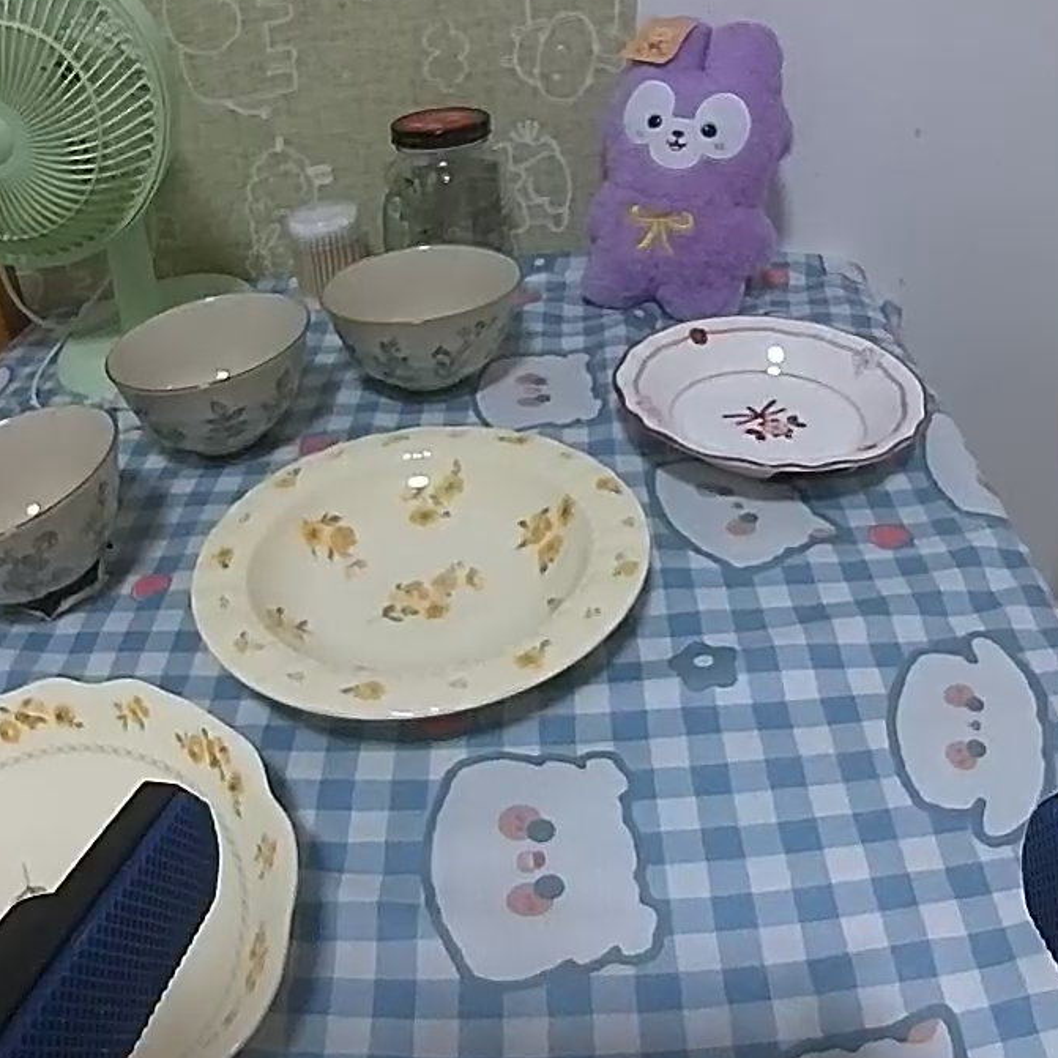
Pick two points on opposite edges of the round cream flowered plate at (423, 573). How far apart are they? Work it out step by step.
Real span ≈ 20.7 cm
Edges: (193, 608), (650, 541)
Apparent span = √((650 − 193)² + (608 − 541)²) = 462 px
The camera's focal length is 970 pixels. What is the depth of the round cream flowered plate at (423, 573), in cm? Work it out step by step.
Depth = focal length × real span ÷ apparent span = 970 × 20.7 ÷ 462 = 43.5 cm
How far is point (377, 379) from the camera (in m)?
0.626
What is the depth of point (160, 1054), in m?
0.253
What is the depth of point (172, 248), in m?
0.754
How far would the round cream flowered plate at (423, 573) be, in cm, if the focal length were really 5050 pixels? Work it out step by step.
Depth = focal length × real span ÷ apparent span = 5050 × 20.7 ÷ 462 = 226.3 cm
